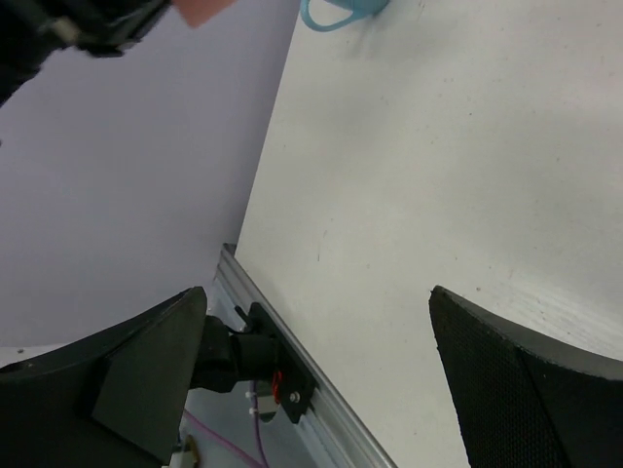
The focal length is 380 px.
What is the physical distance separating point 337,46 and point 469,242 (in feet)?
1.14

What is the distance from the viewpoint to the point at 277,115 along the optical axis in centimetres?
64.8

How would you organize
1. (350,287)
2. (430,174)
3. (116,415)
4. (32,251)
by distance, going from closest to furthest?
(116,415) → (430,174) → (350,287) → (32,251)

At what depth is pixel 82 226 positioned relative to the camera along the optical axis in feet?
2.07

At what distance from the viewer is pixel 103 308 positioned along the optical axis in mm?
701

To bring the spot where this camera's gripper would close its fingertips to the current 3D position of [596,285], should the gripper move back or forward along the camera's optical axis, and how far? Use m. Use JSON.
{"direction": "forward", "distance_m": 0.092}

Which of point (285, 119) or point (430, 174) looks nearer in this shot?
point (430, 174)

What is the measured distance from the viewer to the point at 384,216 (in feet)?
1.35

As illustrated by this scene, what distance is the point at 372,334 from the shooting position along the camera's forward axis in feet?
1.33

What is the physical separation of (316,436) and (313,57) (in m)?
0.52

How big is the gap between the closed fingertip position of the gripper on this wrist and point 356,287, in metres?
0.29

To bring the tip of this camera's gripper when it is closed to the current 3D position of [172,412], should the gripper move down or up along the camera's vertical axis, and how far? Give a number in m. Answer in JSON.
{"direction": "down", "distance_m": 0.034}

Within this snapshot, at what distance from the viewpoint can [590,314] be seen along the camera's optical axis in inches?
9.54

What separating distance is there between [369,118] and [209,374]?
14.13 inches

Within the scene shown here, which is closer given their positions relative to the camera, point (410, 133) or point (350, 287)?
point (410, 133)

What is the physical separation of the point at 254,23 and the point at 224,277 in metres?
0.46

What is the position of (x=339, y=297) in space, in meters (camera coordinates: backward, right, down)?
(-0.458, 0.024, 0.069)

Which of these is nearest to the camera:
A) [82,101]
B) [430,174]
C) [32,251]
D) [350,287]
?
[430,174]

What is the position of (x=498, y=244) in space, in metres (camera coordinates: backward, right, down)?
(-0.299, 0.141, 0.003)

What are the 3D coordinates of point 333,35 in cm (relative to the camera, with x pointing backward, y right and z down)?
(-53.1, 2.0, -28.5)

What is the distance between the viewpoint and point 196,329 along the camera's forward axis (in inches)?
5.32

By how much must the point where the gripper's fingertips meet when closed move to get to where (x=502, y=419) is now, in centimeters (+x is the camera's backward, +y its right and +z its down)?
(6.2, 4.4, 2.4)

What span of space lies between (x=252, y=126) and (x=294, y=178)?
0.644 ft

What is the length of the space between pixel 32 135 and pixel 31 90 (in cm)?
6.2

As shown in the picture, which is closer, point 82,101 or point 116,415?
point 116,415

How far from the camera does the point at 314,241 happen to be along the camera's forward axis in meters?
0.51

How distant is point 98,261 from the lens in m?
0.67
